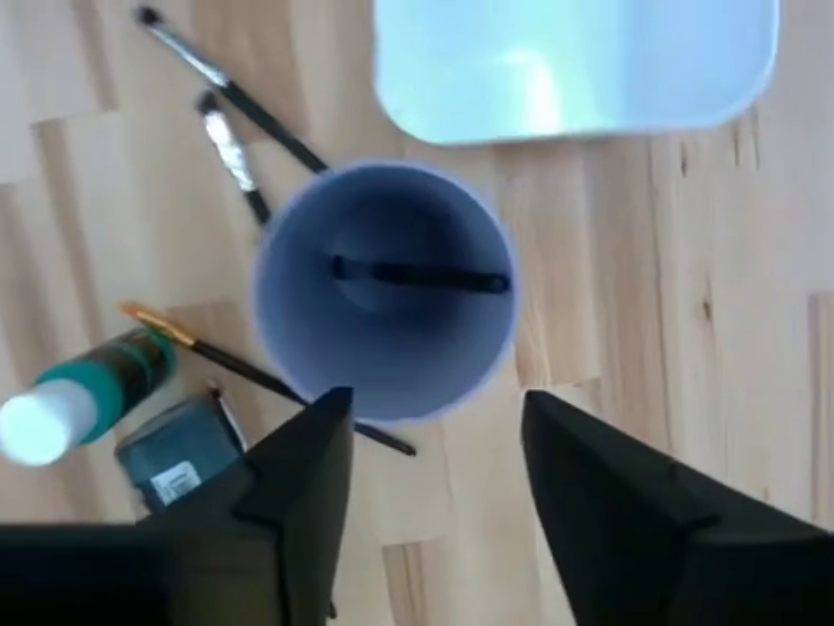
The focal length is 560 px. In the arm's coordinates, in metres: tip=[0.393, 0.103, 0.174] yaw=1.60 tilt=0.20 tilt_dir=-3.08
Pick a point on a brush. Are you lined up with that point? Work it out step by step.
Brush: at (421, 275)
Going straight down, the gripper lands at: (410, 301)
Gap right in the image ≈ 0.004 m
Gap up in the image ≈ 0.012 m
Image right, in the arm's axes = (cos(yaw), sin(yaw)) = (cos(1.60), sin(1.60)) = (-0.029, 1.000)
Image up, in the arm's axes = (-sin(yaw), cos(yaw)) = (-1.000, -0.029)
Move = gap right × image right + gap up × image up = 0.004 × (-0.029, 1.000) + 0.012 × (-1.000, -0.029) = (-0.012, 0.004) m
Target = tip + move = (0.393, 0.103) + (-0.012, 0.004) = (0.381, 0.107) m
Distance to move = √((-0.012)² + 0.004²) = 0.013 m
Lined up (within 0.02 m)? 0.013 < 0.02, so yes
